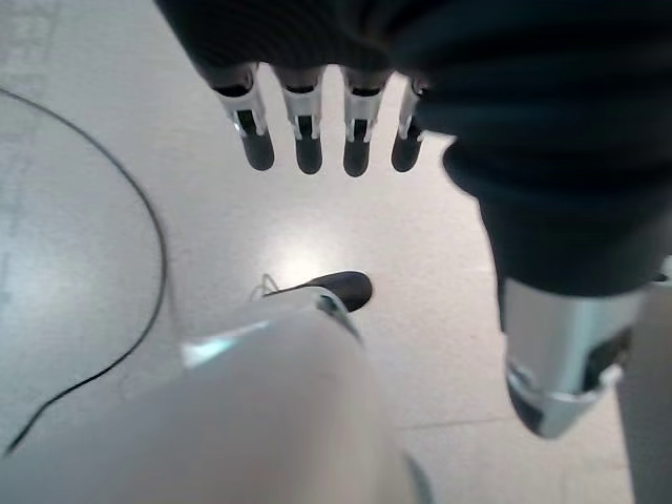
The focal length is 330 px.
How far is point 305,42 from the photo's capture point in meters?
0.068

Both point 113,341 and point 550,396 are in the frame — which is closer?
point 550,396

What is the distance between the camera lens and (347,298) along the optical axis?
48.5 cm

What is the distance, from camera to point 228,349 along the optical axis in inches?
6.74

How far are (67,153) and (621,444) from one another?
3.123 feet

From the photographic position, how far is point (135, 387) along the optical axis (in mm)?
460

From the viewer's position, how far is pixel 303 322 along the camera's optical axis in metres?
0.201

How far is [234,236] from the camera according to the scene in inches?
19.97

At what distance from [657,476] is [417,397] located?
0.405m

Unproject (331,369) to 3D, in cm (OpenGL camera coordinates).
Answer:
(-0.7, -5.6, -18.6)

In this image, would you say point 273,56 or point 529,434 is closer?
point 273,56

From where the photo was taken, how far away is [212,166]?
20.51 inches

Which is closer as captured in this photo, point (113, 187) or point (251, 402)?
point (251, 402)

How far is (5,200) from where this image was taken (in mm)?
470

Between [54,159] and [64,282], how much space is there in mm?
187

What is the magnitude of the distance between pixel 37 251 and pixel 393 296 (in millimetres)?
519

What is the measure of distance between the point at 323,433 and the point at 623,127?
0.493 ft

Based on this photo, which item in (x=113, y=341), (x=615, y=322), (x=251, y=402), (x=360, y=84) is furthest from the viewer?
(x=113, y=341)

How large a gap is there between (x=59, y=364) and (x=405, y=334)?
489 millimetres

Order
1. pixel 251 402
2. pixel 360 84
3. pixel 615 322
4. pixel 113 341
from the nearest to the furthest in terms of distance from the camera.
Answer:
pixel 615 322
pixel 360 84
pixel 251 402
pixel 113 341

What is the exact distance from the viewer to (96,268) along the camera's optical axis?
0.472 m

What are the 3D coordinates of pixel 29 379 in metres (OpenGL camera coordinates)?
(-0.423, -0.148, -0.442)

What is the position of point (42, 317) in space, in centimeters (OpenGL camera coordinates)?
(-41.6, -6.5, -45.4)
